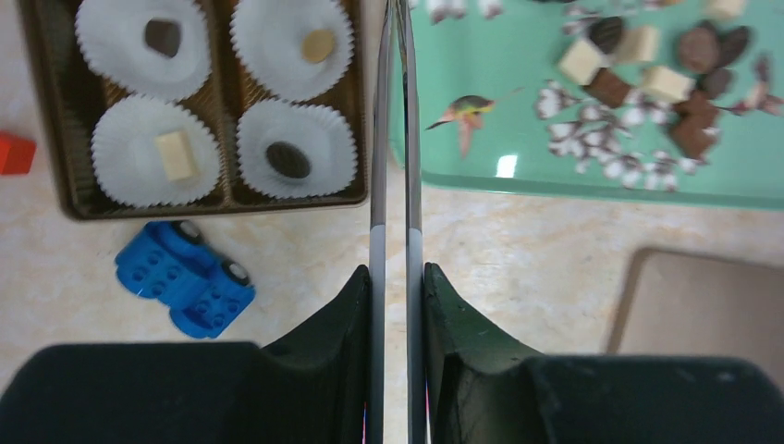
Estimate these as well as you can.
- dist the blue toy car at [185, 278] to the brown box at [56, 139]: 117 millimetres.
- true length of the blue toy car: 93 millimetres.
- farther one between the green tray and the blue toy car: The green tray.
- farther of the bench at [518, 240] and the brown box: The bench.
